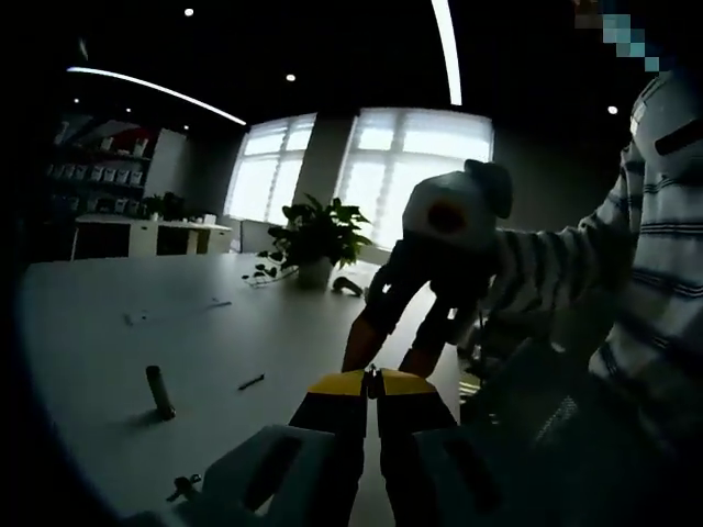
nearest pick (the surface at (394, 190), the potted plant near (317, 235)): The potted plant near (317, 235).
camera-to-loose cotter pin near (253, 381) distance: 28.3 cm.
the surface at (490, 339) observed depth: 134.6 cm.
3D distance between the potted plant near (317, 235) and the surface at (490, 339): 125.9 cm.
